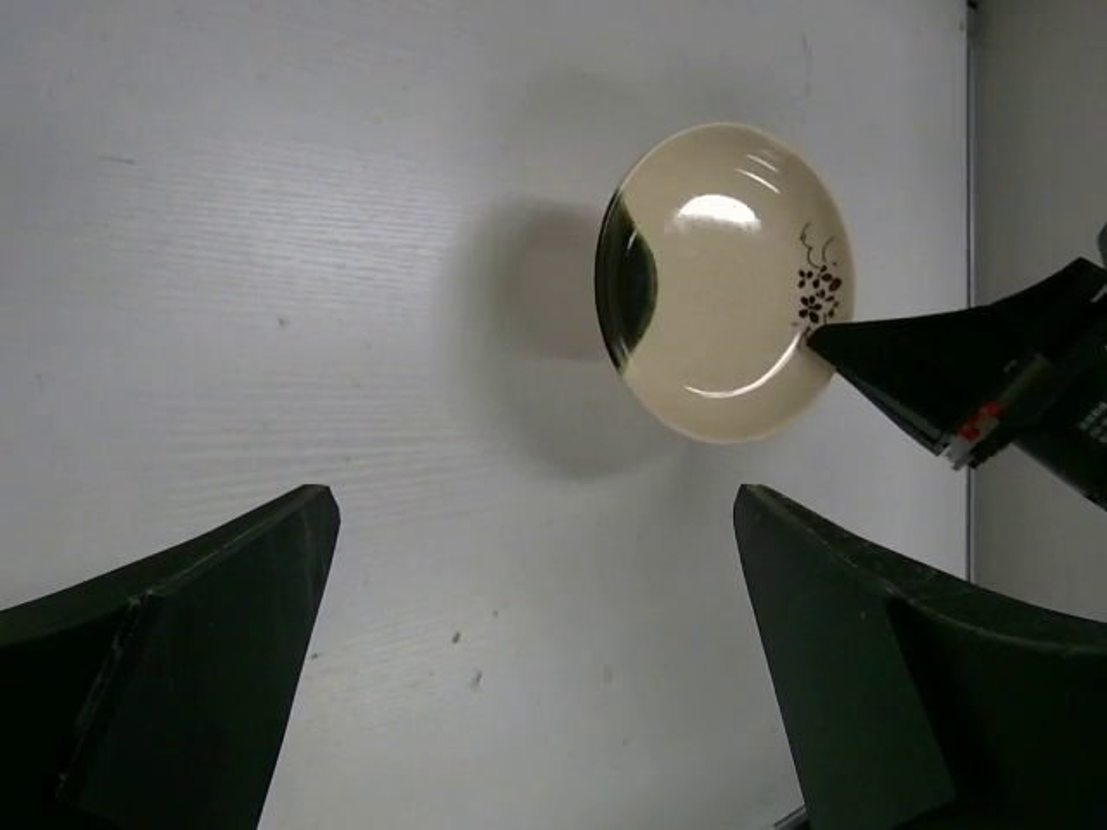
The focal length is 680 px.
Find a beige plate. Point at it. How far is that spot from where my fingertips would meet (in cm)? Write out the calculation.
Where the fingertips would meet: at (531, 498), depth ≈ 14.9 cm
Beige plate: at (723, 260), depth ≈ 33.8 cm
Ahead = object depth − fingertip depth = 33.8 − 14.9 = 18.9 cm
Right of the fingertips ≈ 8.9 cm
Down from the fingertips ≈ -9.9 cm
Straight-line distance = √(ahead² + right² + down²) = √(18.9² + 8.9² + (-9.9)²) = 23.1 cm
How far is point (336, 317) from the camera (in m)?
0.302
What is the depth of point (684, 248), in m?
0.328
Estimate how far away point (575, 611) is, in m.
0.386
